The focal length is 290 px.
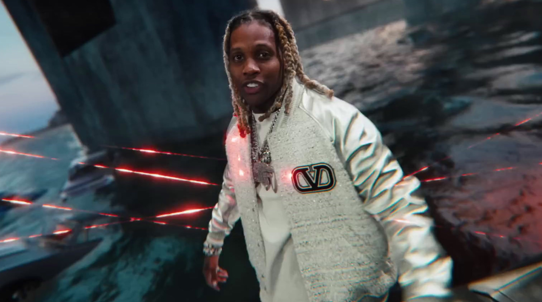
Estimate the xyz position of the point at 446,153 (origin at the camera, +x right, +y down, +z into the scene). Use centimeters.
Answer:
(256, 4, 408)

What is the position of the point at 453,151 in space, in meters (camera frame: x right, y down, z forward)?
(2.66, 0.00, 4.07)

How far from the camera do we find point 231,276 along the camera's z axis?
3.08 m

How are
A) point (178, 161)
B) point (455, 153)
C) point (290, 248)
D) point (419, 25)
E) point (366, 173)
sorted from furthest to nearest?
point (419, 25) → point (178, 161) → point (455, 153) → point (290, 248) → point (366, 173)

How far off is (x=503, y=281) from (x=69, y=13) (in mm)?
10415

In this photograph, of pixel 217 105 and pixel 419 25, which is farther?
pixel 419 25

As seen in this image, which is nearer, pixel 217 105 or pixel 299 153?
pixel 299 153

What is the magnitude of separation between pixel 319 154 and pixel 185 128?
6915mm

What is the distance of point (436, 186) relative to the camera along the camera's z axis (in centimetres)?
344

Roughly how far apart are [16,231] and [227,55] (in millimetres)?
8311

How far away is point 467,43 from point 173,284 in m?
15.8

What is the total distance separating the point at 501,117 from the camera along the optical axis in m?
4.67

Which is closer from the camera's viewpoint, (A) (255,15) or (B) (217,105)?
(A) (255,15)

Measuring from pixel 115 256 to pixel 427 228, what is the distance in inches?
174

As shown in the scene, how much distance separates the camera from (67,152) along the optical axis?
17.0 m

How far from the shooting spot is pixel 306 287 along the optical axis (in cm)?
121

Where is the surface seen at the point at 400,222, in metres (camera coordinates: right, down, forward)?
(0.46, 0.26, 1.01)

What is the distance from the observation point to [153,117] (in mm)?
7841

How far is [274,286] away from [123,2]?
7.64 metres

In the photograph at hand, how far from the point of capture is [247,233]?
4.72 ft

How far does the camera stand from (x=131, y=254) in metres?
4.15

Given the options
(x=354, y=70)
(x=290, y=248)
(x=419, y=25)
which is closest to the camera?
(x=290, y=248)

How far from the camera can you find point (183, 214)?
4.76m
